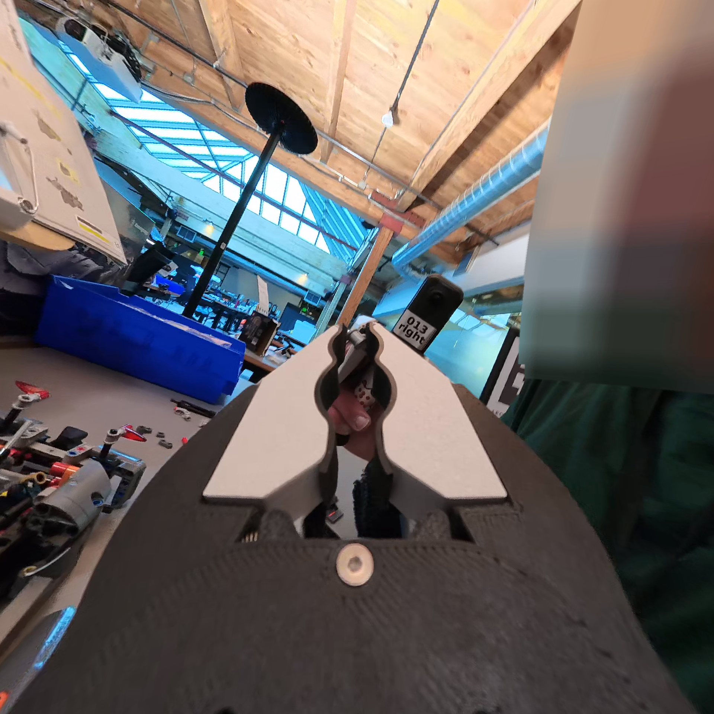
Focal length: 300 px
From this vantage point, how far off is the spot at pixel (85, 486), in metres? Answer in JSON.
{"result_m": 0.174}

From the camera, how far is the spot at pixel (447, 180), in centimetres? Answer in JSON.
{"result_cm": 377.6}

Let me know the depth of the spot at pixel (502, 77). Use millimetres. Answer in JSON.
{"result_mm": 2119}

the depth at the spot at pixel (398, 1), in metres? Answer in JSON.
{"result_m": 2.227}

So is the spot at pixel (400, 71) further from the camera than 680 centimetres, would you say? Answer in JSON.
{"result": false}

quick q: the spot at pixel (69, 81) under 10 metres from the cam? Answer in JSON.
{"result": true}

